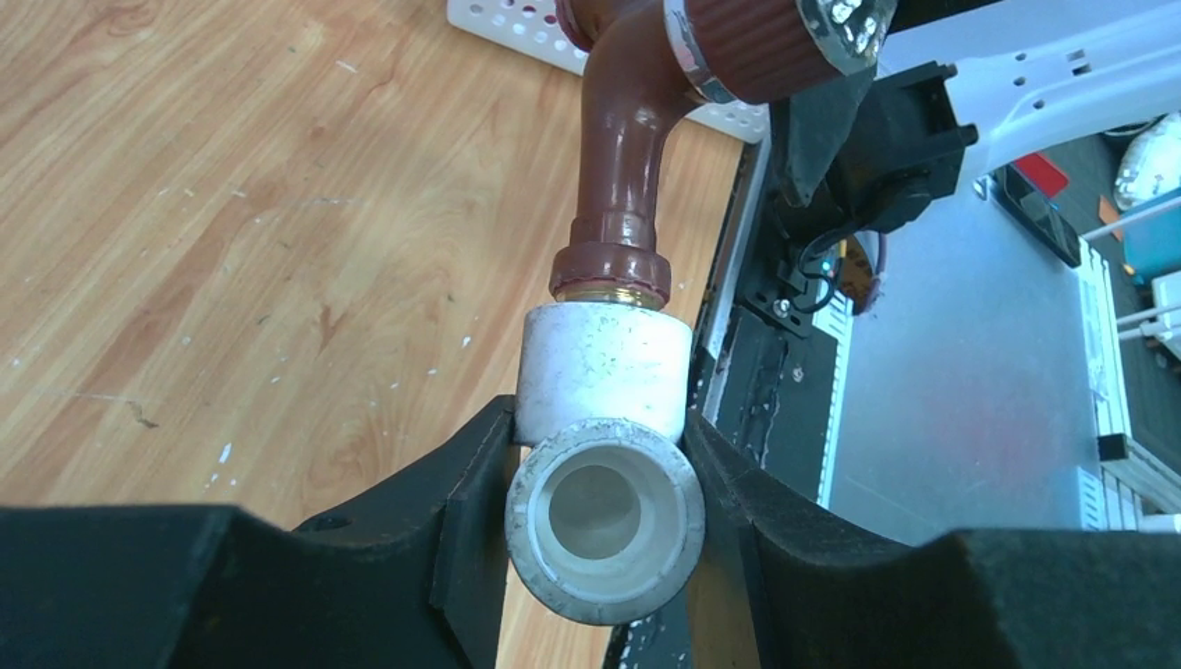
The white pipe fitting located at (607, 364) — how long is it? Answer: 5.7 centimeters
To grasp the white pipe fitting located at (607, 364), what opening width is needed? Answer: 2.8 centimeters
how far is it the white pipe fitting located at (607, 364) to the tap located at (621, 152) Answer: 5.1 centimeters
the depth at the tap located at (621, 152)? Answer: 13.5 centimeters
